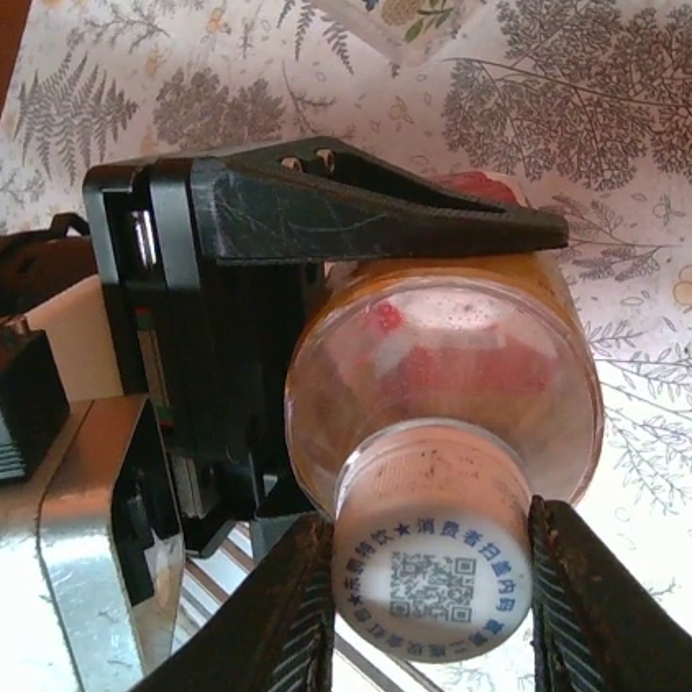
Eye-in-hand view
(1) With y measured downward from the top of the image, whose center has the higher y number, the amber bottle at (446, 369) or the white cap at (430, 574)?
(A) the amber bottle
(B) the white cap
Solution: (B) the white cap
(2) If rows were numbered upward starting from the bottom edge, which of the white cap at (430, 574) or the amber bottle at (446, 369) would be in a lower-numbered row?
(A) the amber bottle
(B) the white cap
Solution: (B) the white cap
